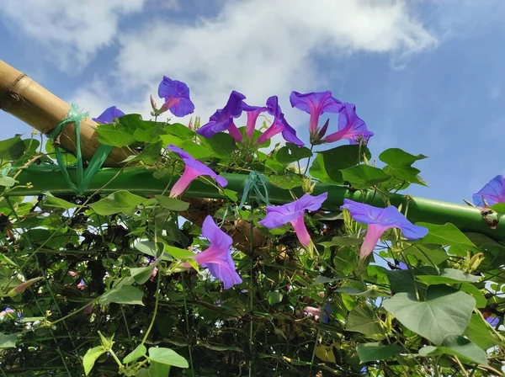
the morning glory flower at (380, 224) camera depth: 72 centimeters
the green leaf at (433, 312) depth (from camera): 69 centimeters
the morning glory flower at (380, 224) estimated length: 9 centimeters
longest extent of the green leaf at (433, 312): 8 centimeters
